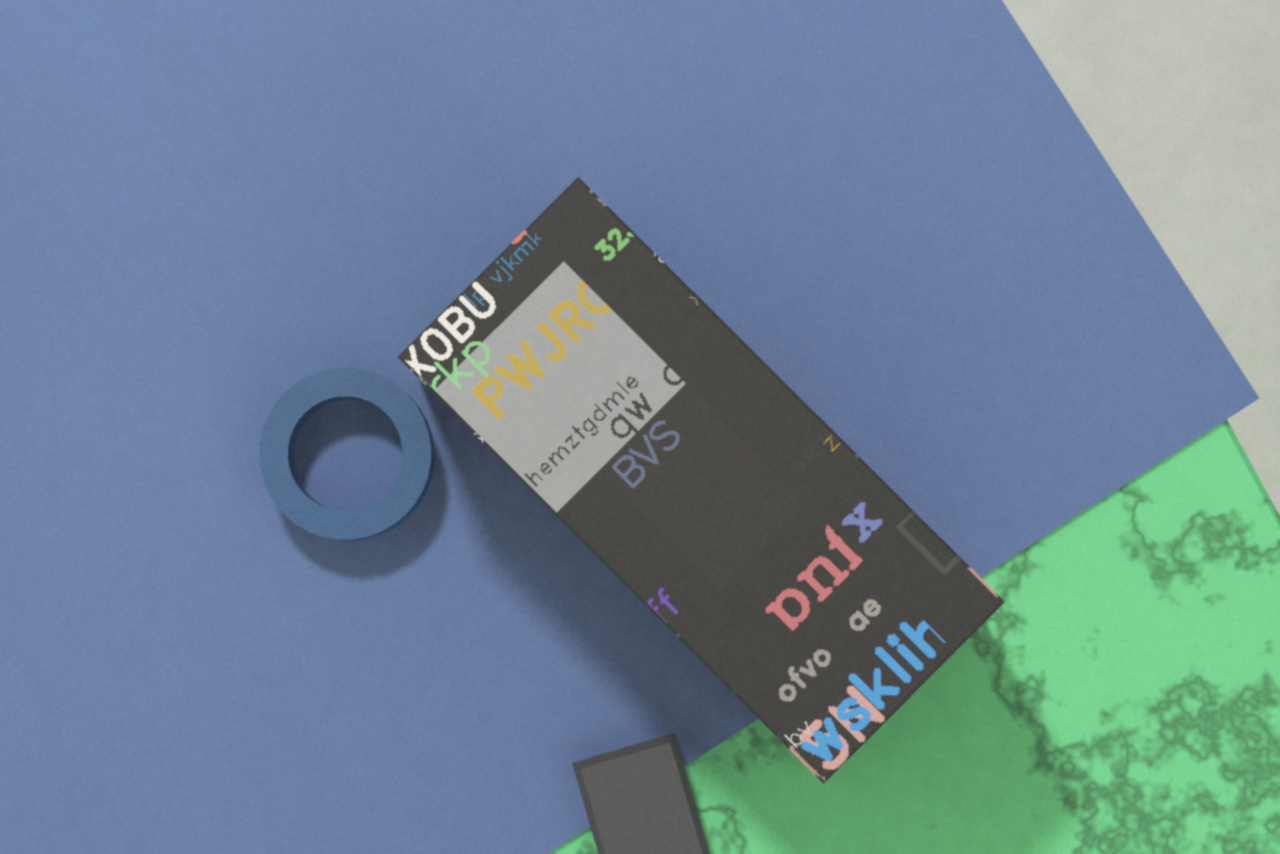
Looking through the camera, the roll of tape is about 1079 millimetres away.
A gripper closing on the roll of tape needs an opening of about 49 millimetres.
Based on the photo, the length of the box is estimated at 156 millimetres.
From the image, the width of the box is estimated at 66 millimetres.
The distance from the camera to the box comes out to 1005 millimetres.
